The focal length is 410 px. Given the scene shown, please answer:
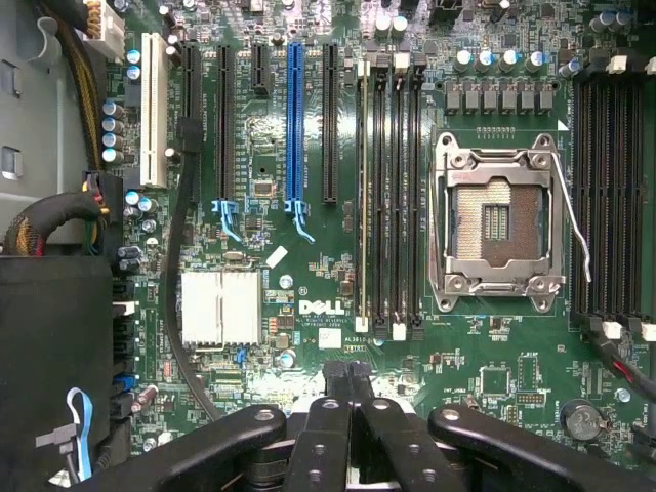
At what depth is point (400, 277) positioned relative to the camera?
0.23 meters

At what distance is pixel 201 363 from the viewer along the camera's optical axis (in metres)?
0.24

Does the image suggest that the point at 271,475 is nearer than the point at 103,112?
Yes

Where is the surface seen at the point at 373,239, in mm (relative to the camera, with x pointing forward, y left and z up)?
(233, -27, 7)

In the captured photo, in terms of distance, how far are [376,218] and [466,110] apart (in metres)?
0.08

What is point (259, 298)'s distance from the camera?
0.23m

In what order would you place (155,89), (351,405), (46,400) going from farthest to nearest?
(155,89), (46,400), (351,405)

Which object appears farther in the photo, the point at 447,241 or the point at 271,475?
the point at 447,241

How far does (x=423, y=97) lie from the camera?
0.768ft

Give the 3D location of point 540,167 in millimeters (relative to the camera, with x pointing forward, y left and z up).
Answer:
(225, -120, 47)

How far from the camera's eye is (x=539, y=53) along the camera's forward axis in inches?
8.80

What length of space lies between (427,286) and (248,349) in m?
0.11

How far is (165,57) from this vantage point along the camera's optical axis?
0.766 ft

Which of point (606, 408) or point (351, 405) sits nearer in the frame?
point (351, 405)

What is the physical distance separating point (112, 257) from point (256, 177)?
9.4cm

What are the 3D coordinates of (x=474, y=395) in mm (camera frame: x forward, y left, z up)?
(235, -86, -84)

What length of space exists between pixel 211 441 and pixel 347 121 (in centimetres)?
19.3

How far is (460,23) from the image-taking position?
0.23m

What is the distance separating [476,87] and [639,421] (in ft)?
0.71

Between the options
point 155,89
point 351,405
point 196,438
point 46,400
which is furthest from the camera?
point 155,89

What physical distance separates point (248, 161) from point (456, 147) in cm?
12.1

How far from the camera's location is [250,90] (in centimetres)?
23.8

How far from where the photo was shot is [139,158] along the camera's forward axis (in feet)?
0.79
